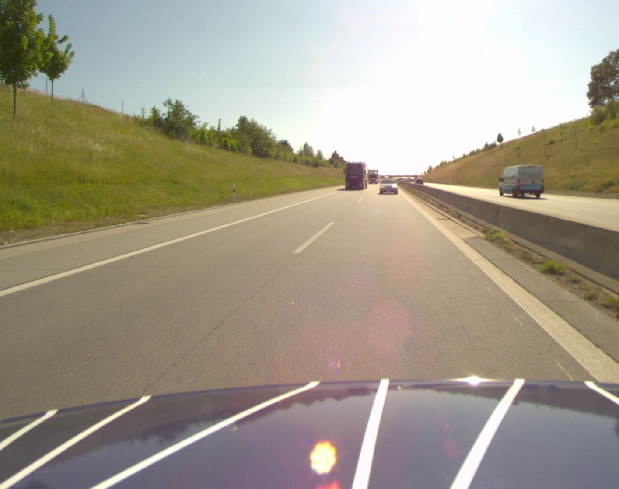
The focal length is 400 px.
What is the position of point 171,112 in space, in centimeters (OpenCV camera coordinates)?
(-1401, -1417, 4386)

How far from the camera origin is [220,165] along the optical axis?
38.5 metres

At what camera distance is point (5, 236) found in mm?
13523

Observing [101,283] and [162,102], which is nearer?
[101,283]

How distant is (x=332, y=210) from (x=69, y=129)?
1744cm

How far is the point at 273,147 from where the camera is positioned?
7013 cm

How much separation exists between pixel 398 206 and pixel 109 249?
14.6 meters

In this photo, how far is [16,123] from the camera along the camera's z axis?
2247 centimetres

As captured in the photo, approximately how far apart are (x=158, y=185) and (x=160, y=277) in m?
19.0

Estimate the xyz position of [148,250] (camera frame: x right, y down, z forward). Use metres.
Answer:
(-3.81, 0.04, 10.99)

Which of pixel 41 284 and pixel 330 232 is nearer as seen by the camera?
pixel 41 284

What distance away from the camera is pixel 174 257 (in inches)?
389

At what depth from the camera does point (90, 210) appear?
17783mm

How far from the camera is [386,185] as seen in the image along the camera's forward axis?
38477 millimetres

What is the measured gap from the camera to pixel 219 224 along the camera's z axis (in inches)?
643

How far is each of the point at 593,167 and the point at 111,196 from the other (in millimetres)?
43328

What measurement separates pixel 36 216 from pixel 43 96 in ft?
73.6

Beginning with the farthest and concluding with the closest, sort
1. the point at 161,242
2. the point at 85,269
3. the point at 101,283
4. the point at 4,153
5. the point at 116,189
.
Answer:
the point at 116,189 > the point at 4,153 > the point at 161,242 > the point at 85,269 > the point at 101,283

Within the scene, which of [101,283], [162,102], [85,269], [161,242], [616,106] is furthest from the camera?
[616,106]

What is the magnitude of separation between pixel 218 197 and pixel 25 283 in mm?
20203

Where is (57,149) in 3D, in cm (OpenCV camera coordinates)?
(-1163, -473, 2116)

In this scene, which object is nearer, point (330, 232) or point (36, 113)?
point (330, 232)

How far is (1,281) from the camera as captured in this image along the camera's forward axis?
8.56 metres
